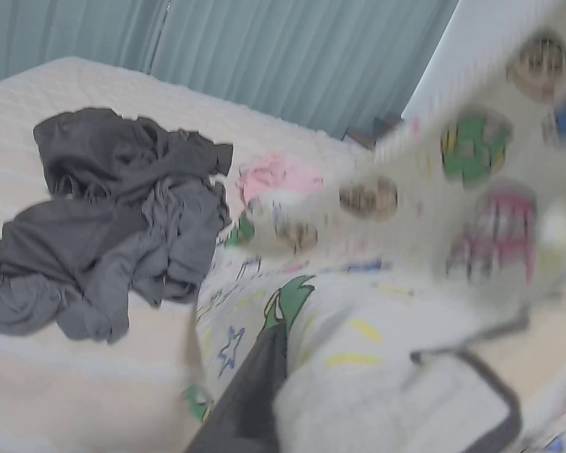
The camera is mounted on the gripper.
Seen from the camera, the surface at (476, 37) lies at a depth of 126 cm.
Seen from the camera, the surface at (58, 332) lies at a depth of 19 cm.
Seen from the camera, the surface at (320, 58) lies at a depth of 137 cm.
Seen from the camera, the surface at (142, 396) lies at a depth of 19 cm.
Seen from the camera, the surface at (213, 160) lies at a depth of 48 cm.
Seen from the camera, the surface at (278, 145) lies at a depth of 83 cm.
